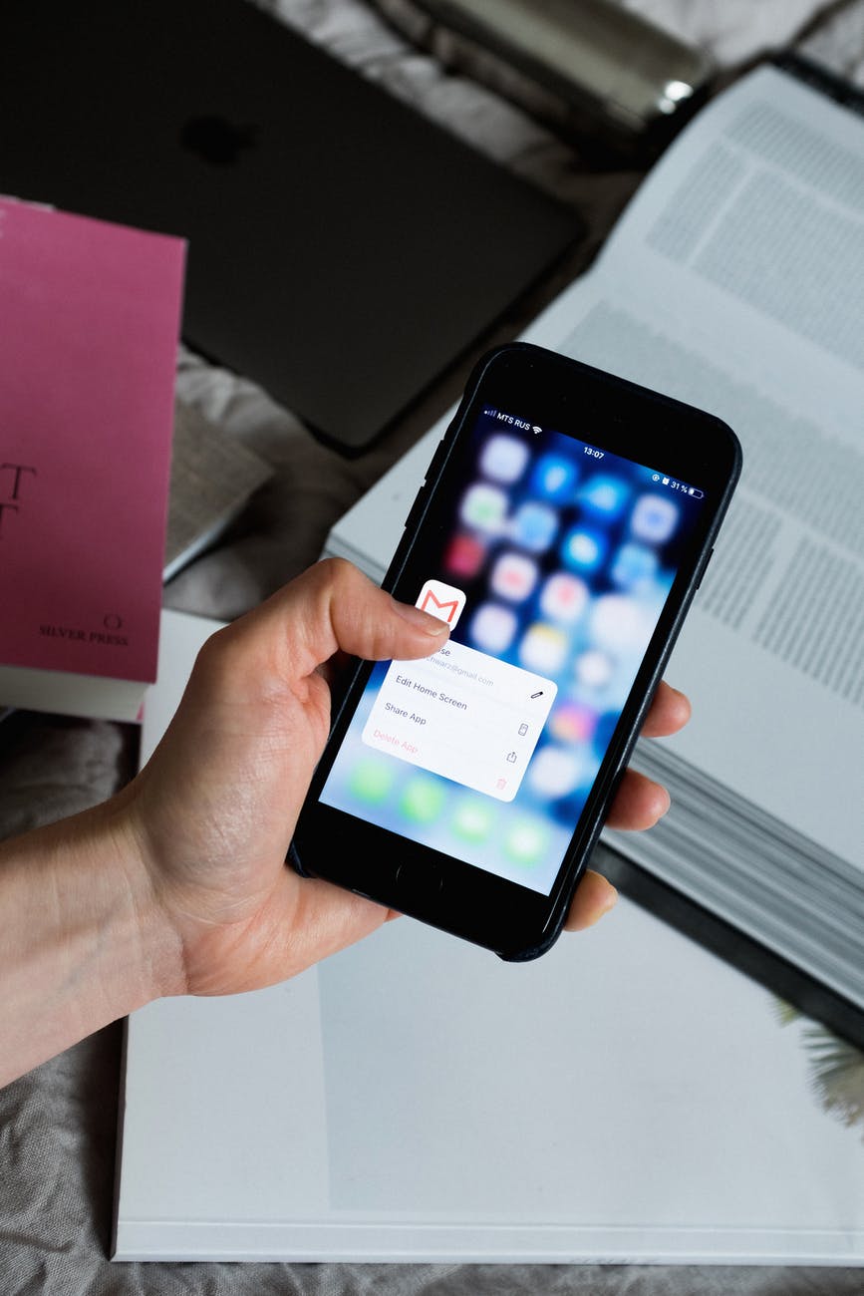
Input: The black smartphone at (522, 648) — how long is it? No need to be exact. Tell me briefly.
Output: close to 14 centimetres
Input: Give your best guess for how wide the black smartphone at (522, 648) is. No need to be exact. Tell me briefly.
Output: Approximately 7 centimetres.
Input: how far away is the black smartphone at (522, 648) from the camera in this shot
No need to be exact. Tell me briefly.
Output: Roughly 39 centimetres from the viewpoint.
